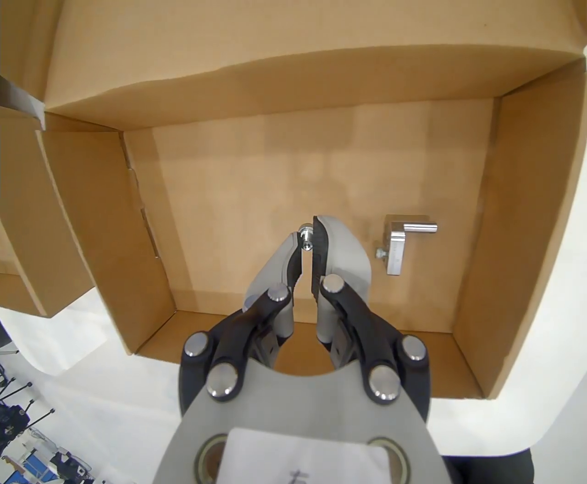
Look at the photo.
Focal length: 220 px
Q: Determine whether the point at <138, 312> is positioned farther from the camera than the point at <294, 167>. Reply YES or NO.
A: YES
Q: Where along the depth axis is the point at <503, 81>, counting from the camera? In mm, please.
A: Around 114mm
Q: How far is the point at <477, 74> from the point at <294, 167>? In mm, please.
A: Around 122mm
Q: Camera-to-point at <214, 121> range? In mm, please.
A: Around 173mm
